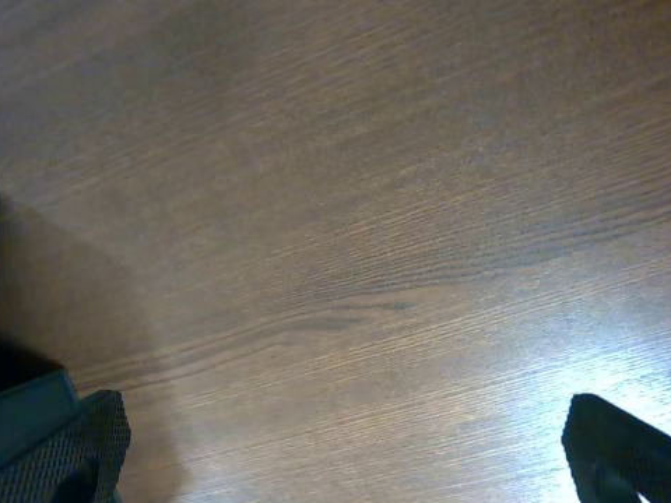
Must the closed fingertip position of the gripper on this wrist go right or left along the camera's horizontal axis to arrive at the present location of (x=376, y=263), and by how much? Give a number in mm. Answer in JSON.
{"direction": "right", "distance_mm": 30}

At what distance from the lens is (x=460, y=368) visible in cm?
34.1

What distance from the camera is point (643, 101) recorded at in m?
0.30

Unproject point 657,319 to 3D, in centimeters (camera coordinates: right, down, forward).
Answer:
(22.9, 4.8, 31.5)

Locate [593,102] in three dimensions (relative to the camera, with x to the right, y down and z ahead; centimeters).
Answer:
(18.1, -10.4, 31.1)

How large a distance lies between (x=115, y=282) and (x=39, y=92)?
172 millimetres

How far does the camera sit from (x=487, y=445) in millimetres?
343

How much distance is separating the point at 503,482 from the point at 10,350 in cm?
43.4

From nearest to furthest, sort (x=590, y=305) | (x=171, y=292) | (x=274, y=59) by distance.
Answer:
(x=590, y=305) → (x=274, y=59) → (x=171, y=292)

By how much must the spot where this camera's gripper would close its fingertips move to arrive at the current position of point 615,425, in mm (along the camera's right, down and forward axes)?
(47, -4, -18)

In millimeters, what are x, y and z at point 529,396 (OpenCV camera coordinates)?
(145, 108, 334)

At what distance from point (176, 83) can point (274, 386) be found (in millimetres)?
255

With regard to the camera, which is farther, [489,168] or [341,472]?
[341,472]

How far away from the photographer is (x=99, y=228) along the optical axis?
383 mm

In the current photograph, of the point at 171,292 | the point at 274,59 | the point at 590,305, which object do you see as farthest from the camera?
the point at 171,292

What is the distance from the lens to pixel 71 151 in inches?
15.04

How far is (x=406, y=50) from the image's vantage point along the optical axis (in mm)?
329

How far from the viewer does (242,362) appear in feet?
1.22

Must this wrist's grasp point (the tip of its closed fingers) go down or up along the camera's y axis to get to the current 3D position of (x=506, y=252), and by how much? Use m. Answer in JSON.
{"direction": "up", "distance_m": 0.034}

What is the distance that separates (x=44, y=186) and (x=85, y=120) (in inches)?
2.69

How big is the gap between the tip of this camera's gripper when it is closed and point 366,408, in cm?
27.7

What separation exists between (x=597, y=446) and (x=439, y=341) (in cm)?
26.4

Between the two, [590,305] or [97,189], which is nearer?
[590,305]

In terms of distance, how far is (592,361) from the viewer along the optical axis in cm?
32.5

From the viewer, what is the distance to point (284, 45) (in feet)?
1.13

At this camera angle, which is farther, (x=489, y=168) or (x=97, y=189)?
(x=97, y=189)

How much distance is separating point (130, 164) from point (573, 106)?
1.122 feet
